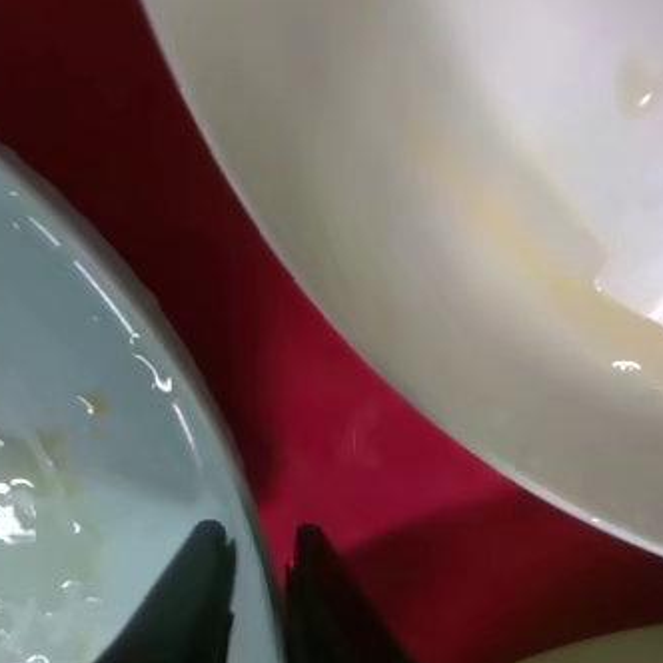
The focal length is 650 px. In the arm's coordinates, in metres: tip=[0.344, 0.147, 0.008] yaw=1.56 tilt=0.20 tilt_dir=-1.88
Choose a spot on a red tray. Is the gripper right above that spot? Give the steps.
Red tray: pixel (360, 420)
Where the gripper would land: (265, 510)
Offset right in the picture ≈ 0.014 m
Offset up in the picture ≈ 0.017 m
Picture right, in the arm's axes = (cos(yaw), sin(yaw)) = (cos(1.56), sin(1.56)) = (0.011, 1.000)
Picture up, in the arm's axes = (-sin(yaw), cos(yaw)) = (-1.000, 0.011)
Move = offset right × picture right + offset up × picture up = 0.014 × (0.011, 1.000) + 0.017 × (-1.000, 0.011) = (-0.017, 0.014) m
New position = tip + move = (0.344, 0.147) + (-0.017, 0.014) = (0.327, 0.161) m
Distance to move = √((-0.017)² + 0.014²) = 0.022 m
Lined up (within 0.02 m)? 0.022 ≥ 0.02, so no
